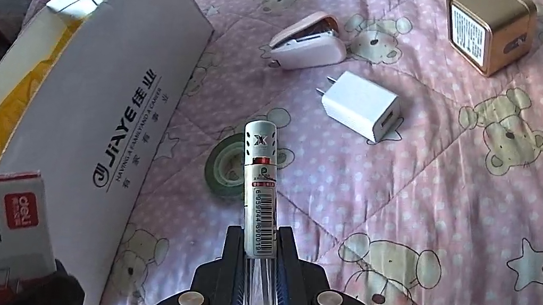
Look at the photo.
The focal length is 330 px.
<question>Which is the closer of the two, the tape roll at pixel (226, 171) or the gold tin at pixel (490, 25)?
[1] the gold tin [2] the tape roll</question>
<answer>[1]</answer>
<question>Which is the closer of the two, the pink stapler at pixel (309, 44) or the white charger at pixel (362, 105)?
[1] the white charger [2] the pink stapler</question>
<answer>[1]</answer>
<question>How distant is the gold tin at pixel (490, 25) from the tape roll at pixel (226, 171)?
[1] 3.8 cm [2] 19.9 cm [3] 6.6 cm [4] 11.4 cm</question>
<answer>[2]</answer>
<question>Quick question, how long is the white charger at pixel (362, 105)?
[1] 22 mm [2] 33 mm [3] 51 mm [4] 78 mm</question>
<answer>[3]</answer>
